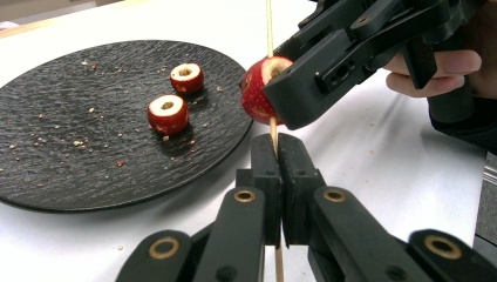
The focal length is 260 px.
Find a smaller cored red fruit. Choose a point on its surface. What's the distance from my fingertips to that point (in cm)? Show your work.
Where the fingertips would meet: pixel (270, 158), depth ≈ 11.4 cm
Smaller cored red fruit: pixel (168, 108), depth ≈ 19.7 cm
Ahead = object depth - fingertip depth = 19.7 - 11.4 = 8.3 cm
Right of the fingertips ≈ -7.2 cm
Down from the fingertips ≈ -3.3 cm
Total distance = sqrt(ahead^2 + right^2 + down^2) = sqrt(8.3^2 + (-7.2)^2 + (-3.3)^2) = 11.5 cm
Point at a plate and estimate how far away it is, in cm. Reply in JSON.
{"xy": [87, 161], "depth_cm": 17.1}
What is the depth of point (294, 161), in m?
0.084
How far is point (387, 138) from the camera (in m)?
0.216
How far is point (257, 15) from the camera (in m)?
0.405
